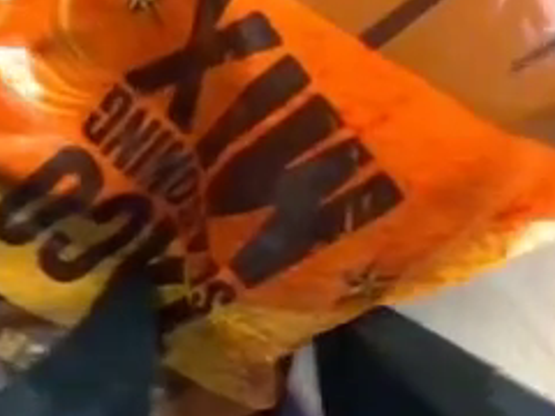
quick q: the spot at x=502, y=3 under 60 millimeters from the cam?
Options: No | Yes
No
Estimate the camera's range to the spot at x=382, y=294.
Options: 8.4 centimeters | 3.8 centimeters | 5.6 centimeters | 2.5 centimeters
8.4 centimeters
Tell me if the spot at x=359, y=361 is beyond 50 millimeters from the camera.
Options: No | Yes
Yes
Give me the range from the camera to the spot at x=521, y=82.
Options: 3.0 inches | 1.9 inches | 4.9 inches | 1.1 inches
3.0 inches
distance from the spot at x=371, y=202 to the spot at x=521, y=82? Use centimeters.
1.8 centimeters
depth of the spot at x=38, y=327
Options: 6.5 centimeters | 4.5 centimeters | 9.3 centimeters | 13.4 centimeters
9.3 centimeters
